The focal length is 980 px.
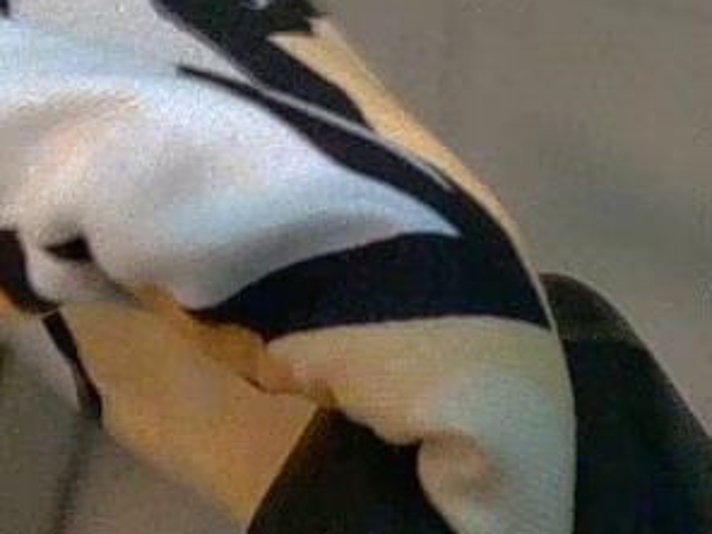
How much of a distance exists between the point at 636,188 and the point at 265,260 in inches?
32.46

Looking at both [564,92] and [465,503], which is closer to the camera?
[465,503]

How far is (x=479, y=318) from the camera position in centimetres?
6.1

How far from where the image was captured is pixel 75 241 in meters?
0.071

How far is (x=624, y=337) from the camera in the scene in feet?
0.242

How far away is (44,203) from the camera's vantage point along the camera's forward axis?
0.069m

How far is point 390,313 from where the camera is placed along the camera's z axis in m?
0.061

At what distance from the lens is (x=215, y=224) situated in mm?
63

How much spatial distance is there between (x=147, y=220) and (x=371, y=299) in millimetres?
16

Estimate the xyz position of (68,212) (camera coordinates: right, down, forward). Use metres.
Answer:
(-0.020, -0.004, 0.067)

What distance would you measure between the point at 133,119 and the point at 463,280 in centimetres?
2.4

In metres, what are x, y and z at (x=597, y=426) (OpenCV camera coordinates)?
(0.016, 0.011, 0.065)

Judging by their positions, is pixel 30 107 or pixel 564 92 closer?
pixel 30 107

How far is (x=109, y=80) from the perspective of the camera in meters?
0.067

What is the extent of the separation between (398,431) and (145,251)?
20mm

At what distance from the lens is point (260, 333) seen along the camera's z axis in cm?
6.6

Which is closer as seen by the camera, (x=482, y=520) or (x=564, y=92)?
(x=482, y=520)

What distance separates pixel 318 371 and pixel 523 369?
13mm

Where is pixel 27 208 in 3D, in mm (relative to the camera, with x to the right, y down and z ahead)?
(-23, -4, 70)

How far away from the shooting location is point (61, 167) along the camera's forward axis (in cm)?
6.7

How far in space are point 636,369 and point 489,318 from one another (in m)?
0.015
